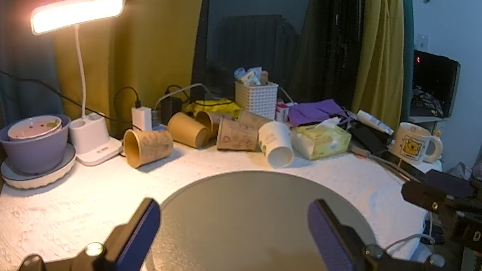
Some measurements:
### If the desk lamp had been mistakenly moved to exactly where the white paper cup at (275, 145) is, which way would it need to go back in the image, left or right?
Left

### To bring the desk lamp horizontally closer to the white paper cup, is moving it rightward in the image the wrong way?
No

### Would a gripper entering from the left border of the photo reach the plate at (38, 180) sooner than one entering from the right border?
Yes

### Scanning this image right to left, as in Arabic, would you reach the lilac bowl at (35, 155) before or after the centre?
After

